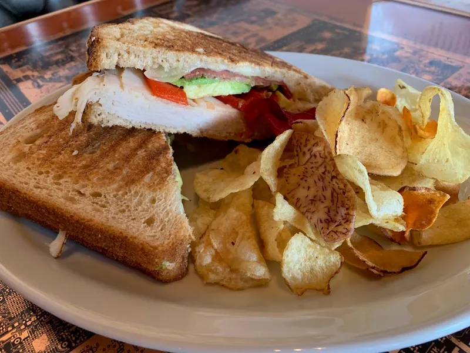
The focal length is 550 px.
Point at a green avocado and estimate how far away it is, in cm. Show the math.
Position in the image: (211, 87)
Endpoints: (171, 83), (251, 87)
Span in the image = sqrt((251 - 171)^2 + (87 - 83)^2) = 80 px
Physical span: about 4.2 cm
Depth = focal length * physical span / span in the image = 550 * 4.2 / 80 = 28.9 cm
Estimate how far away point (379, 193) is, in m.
0.23
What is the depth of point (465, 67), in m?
0.38
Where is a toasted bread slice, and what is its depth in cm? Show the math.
Position in the image: (190, 54)
Endpoints: (90, 35), (331, 87)
Span in the image = sqrt((331 - 90)^2 + (87 - 35)^2) = 247 px
Physical span: about 12.8 cm
Depth = focal length * physical span / span in the image = 550 * 12.8 / 247 = 28.5 cm
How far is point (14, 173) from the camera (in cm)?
25.8
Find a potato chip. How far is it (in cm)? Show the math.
Position in the image: (320, 188)
Endpoints: (295, 132), (341, 239)
Span in the image = sqrt((341 - 295)^2 + (239 - 132)^2) = 116 px
Physical span: about 4.8 cm
Depth = focal length * physical span / span in the image = 550 * 4.8 / 116 = 22.8 cm
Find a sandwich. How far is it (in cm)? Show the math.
Position in the image: (185, 83)
Endpoints: (73, 86), (326, 93)
Span in the image = sqrt((326 - 73)^2 + (93 - 86)^2) = 253 px
Physical span: about 13.2 cm
Depth = focal length * physical span / span in the image = 550 * 13.2 / 253 = 28.7 cm
